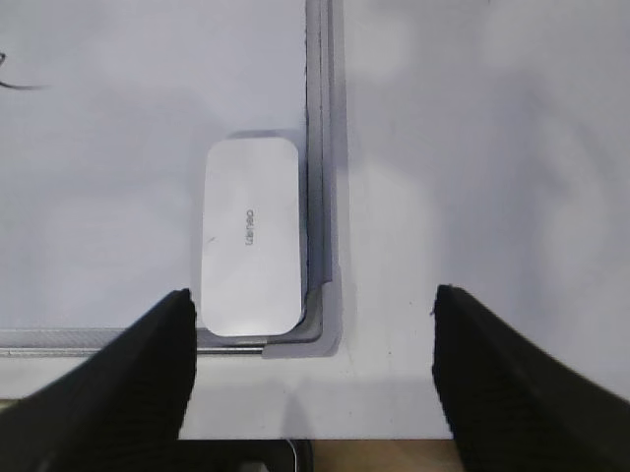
Question: How far from the camera would you say point (6,259) is? Answer in mm. Leave out the unit.
Answer: 337

Question: How much distance separates the camera from point (264,225)? Answer in mm. Leave out the unit.
Answer: 301

Question: Tell me the distance between point (417,98) and the eraser near (253,233). Answer in mm. Leave out the unit.
Answer: 171

